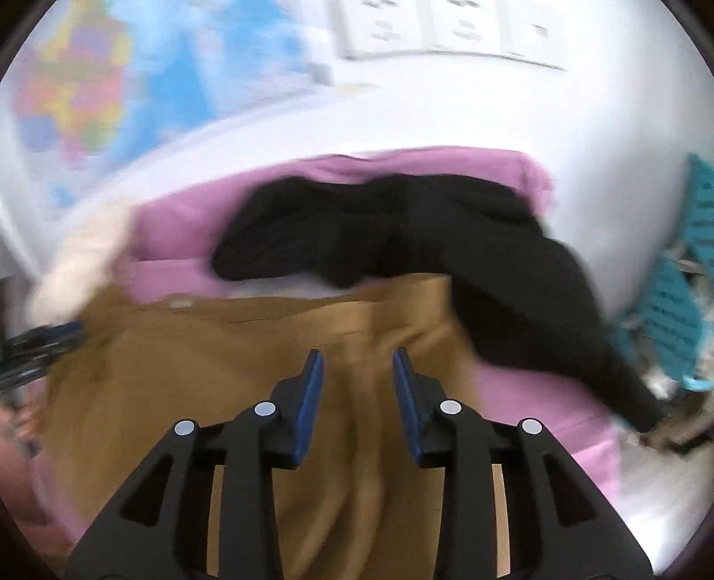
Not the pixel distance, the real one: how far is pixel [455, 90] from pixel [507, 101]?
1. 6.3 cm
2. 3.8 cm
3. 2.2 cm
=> 1
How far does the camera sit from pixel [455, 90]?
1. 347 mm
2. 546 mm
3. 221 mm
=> 3
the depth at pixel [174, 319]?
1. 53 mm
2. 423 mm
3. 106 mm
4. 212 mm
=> 4
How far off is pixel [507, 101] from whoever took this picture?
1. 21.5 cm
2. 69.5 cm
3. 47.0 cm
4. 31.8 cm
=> 1
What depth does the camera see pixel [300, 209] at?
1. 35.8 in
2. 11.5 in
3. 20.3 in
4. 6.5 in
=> 2
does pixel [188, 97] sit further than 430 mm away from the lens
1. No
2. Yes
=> 1
